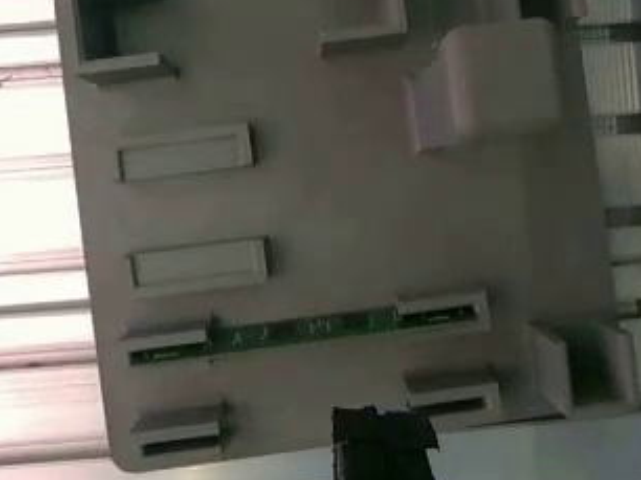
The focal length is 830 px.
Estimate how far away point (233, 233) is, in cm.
34.3
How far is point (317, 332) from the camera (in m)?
0.34
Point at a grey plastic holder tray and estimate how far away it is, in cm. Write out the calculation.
Position in the image: (338, 181)
Edges: (83, 224), (595, 161)
Span in the image = √((595 − 83)² + (224 − 161)²) = 516 px
Real span ≈ 21.5 cm
Distance = focal length × real span / span in the image = 830 × 21.5 / 516 = 34.6 cm
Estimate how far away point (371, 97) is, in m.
0.35
